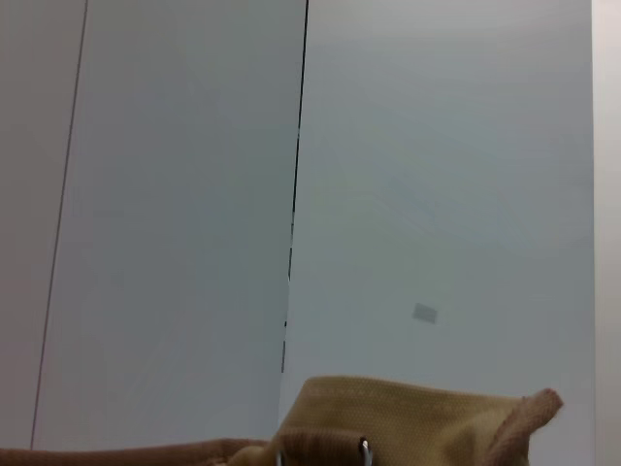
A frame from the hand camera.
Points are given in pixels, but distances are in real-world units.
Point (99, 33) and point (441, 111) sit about 47.9cm from each other.
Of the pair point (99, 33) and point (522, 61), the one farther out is point (522, 61).
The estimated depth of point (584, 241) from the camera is 75.9cm.
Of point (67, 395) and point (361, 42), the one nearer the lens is point (67, 395).
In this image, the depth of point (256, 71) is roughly 82.2cm.
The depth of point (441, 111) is 84.9cm.
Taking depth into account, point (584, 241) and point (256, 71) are 48.7cm apart.
